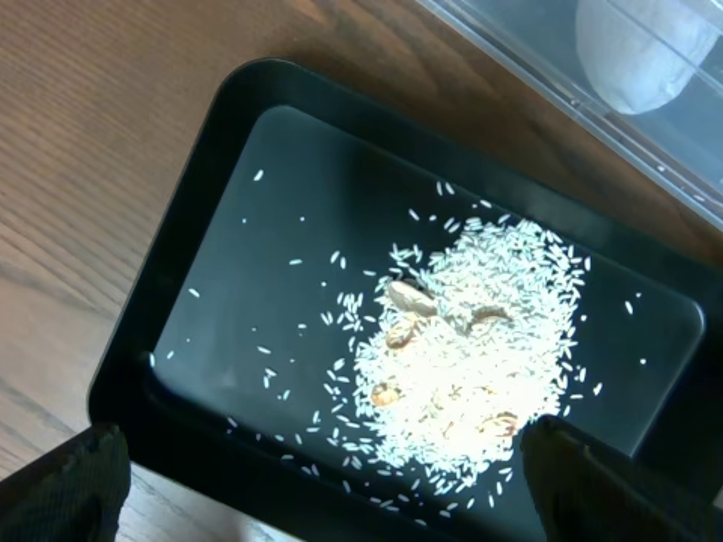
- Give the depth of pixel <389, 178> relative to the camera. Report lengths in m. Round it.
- 0.24m
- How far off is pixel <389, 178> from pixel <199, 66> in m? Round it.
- 0.11m
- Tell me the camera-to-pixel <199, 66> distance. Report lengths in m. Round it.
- 0.24m
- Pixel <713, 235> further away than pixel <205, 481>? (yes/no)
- yes
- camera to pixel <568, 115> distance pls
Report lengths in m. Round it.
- 0.25m
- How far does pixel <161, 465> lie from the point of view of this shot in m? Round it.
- 0.22m
